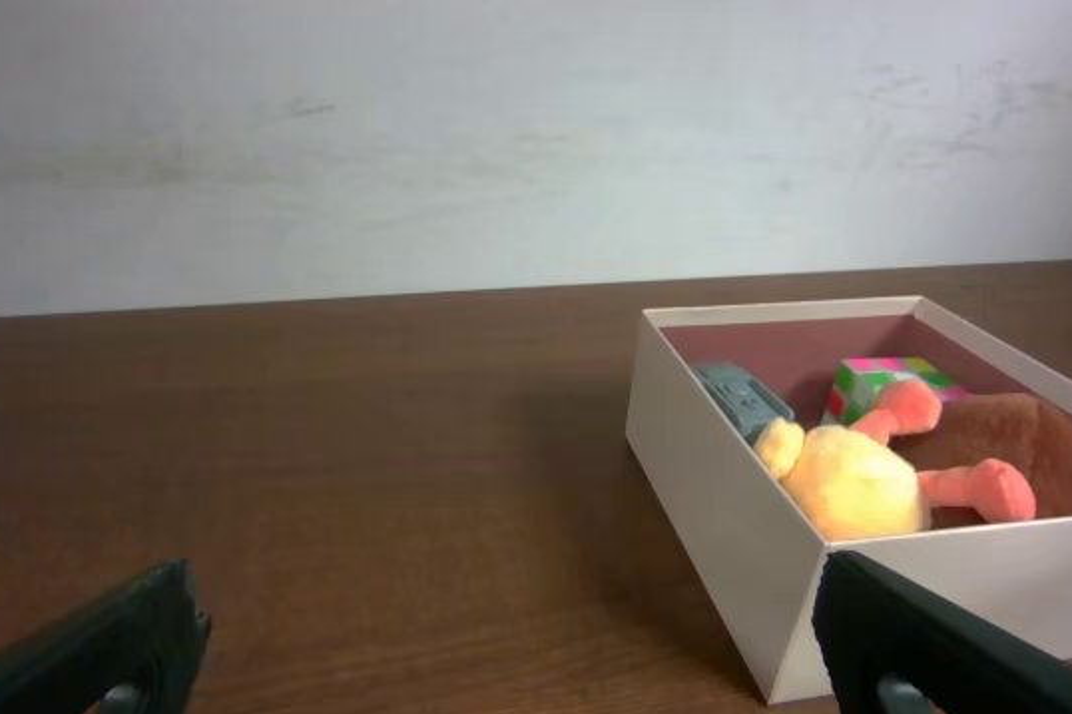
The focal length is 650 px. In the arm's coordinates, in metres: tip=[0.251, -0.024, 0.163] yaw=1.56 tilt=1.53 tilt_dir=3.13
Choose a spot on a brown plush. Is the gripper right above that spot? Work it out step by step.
Brown plush: pixel (1013, 427)
Going straight down, the gripper lands: below the image
Gap right in the image ≈ 0.234 m
Gap up in the image ≈ 0.182 m
Image right, in the arm's axes = (cos(yaw), sin(yaw)) = (cos(1.56), sin(1.56)) = (0.011, 1.000)
Image up, in the arm's axes = (-sin(yaw), cos(yaw)) = (-1.000, 0.011)
Move = gap right × image right + gap up × image up = 0.234 × (0.011, 1.000) + 0.182 × (-1.000, 0.011) = (-0.179, 0.236) m
Target = tip + move = (0.251, -0.024) + (-0.179, 0.236) = (0.072, 0.212) m
Length of the move = √((-0.179)² + 0.236²) = 0.296 m
Lined up (within 0.02 m)? 0.296 ≥ 0.02, so no
